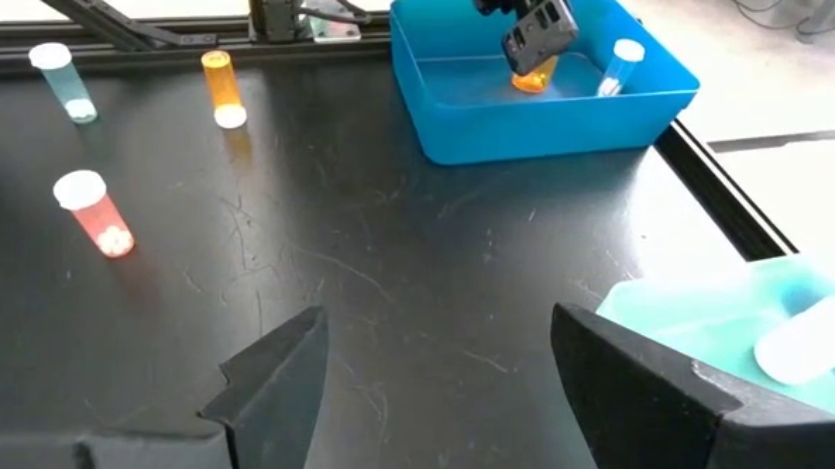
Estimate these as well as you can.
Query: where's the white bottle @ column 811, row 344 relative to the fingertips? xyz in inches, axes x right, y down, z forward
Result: (9.3, 1.5, 6.6)
